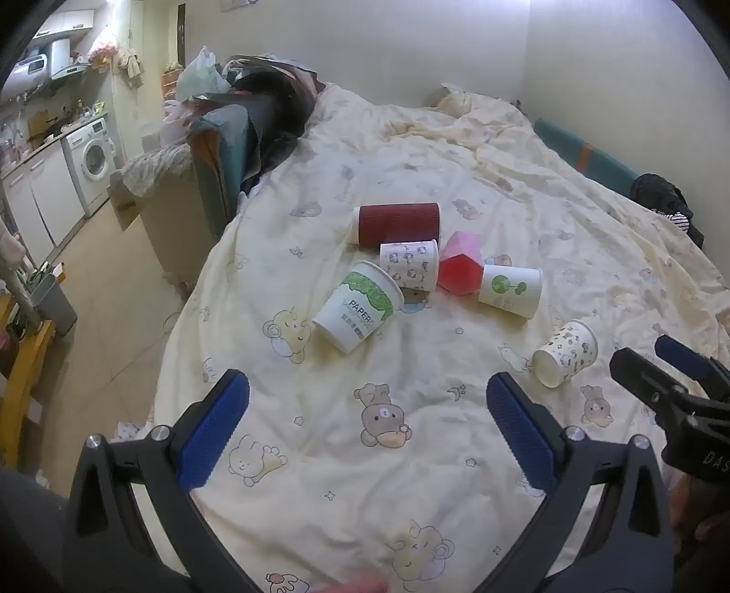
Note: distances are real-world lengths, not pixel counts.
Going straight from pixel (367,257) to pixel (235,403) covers 13.3 inches.
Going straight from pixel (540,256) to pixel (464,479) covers 16.2 inches.
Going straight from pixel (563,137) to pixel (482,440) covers 60.6 inches.
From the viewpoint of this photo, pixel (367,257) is 16.2 inches away.
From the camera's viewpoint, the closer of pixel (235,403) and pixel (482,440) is pixel (235,403).
